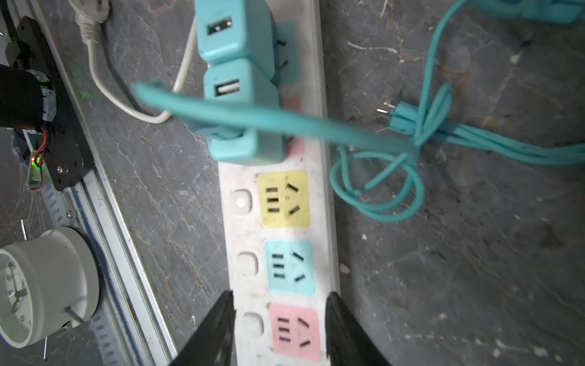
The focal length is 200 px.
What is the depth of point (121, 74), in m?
0.22
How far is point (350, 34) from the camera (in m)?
0.14
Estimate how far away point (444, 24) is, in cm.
12.0
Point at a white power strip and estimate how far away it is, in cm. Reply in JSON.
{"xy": [319, 228], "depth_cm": 12.6}
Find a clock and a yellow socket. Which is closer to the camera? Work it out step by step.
Clock: at (38, 285), depth ≈ 20.4 cm
Yellow socket: at (285, 199), depth ≈ 13.2 cm
Comparison: 13.2 < 20.4
Closer: yellow socket
